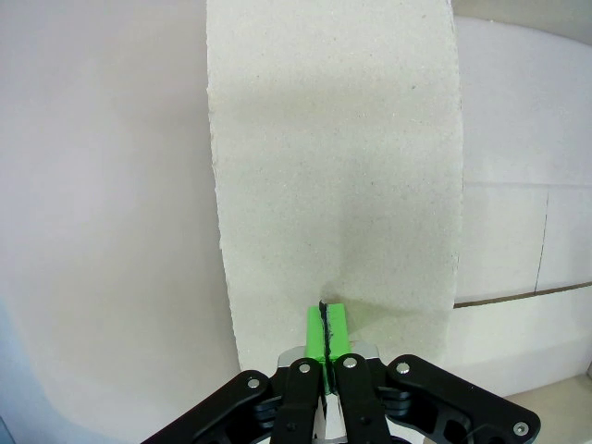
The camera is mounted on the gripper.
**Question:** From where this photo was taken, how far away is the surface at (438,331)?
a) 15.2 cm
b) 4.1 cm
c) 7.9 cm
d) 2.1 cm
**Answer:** a

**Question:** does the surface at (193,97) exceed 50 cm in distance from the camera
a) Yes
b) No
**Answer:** b

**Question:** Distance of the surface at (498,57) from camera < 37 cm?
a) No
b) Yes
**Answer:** b

